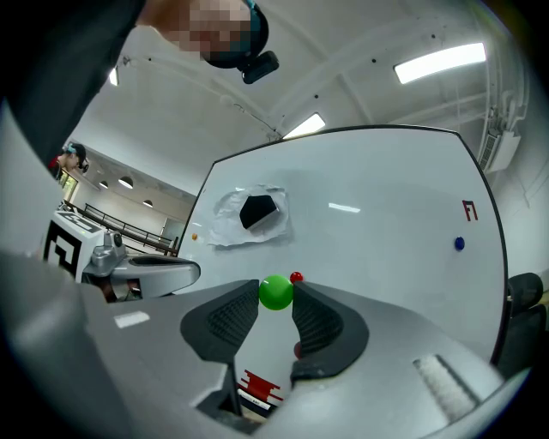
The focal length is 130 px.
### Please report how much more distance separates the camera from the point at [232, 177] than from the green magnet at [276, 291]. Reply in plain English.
Roughly 45.0 centimetres farther from the camera.

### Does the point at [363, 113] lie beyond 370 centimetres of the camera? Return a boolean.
False

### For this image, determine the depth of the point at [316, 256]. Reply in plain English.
27.7 centimetres or so.

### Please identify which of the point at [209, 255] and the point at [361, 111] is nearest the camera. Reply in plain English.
The point at [209, 255], it seems.

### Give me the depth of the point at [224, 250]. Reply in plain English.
It's about 40.1 centimetres away.

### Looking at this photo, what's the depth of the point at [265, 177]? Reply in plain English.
45.1 centimetres, roughly.

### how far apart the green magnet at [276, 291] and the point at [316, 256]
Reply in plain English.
The distance is about 19.4 centimetres.

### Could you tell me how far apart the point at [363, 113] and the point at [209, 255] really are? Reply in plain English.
About 287.6 centimetres apart.

